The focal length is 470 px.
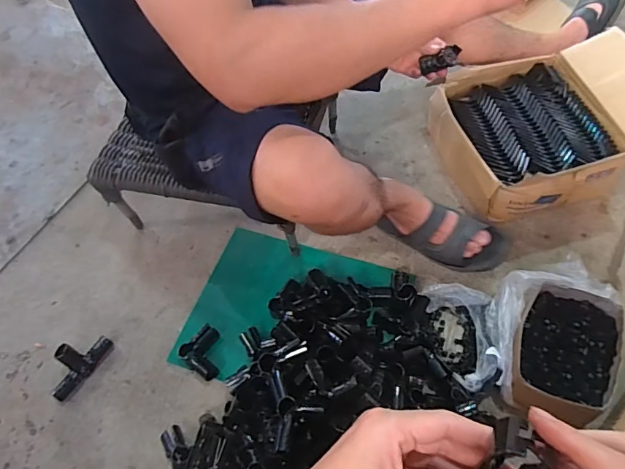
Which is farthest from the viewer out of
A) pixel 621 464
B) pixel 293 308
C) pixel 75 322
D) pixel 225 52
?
pixel 75 322

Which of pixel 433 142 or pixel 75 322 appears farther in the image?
pixel 433 142

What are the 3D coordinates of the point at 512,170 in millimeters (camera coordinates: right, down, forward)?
(399, -129, 925)

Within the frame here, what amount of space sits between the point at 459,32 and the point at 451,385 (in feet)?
2.432

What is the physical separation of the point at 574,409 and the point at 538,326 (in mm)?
146

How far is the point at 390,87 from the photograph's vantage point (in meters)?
1.258

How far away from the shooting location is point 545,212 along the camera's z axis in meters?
0.978

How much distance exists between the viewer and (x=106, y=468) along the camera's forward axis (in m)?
0.791

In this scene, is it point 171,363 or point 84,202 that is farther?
point 84,202

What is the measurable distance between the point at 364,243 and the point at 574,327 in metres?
0.411

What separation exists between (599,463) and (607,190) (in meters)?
0.909

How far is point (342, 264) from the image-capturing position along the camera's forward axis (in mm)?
940

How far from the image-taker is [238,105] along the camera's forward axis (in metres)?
0.517

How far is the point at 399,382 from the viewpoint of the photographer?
2.459 feet

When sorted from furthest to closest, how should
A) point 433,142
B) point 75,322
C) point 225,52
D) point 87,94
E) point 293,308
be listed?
point 87,94
point 433,142
point 75,322
point 293,308
point 225,52

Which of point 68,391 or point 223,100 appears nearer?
point 223,100

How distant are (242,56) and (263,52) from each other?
22 mm

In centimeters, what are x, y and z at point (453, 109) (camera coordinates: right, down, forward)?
(31.1, -27.5, 101.8)

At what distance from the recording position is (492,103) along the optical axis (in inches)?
40.80

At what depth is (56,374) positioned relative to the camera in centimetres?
87.6

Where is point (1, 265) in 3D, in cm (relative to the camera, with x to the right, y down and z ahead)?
(-67.5, 6.8, 101.6)

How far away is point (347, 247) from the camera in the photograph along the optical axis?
0.982 metres

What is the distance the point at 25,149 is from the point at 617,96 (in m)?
1.387
